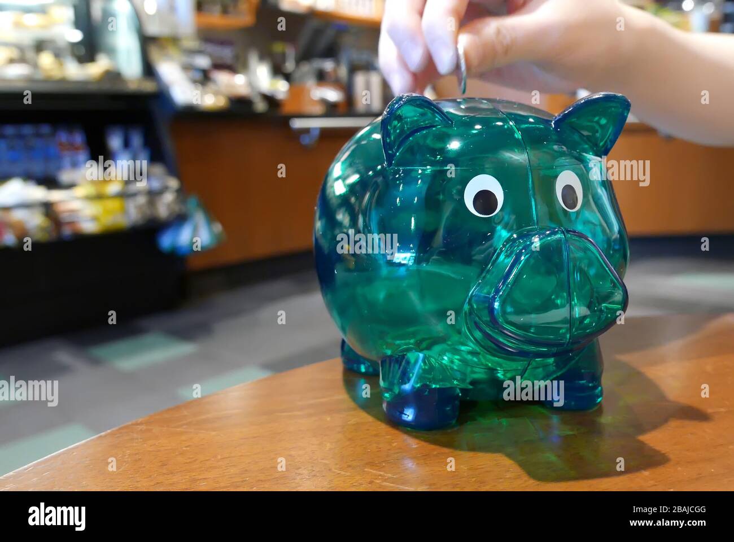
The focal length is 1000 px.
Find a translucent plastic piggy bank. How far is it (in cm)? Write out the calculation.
Position in the image: (476, 253)
Opposite edges: (420, 426), (523, 105)
Apparent size = sqrt((523 - 420)^2 + (426 - 105)^2) = 337 px
Physical size ≈ 12.4 cm
Depth = focal length * physical size / apparent size = 1000 * 12.4 / 337 = 36.8 cm
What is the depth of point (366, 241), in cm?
37.6
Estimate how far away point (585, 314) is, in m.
0.345
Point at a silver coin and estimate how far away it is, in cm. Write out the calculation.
Position in the image: (462, 68)
Opposite edges: (459, 43), (463, 94)
Apparent size = sqrt((463 - 459)^2 + (94 - 43)^2) = 51 px
Physical size ≈ 2.0 cm
Depth = focal length * physical size / apparent size = 1000 * 2.0 / 51 = 39.2 cm
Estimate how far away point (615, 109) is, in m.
0.383
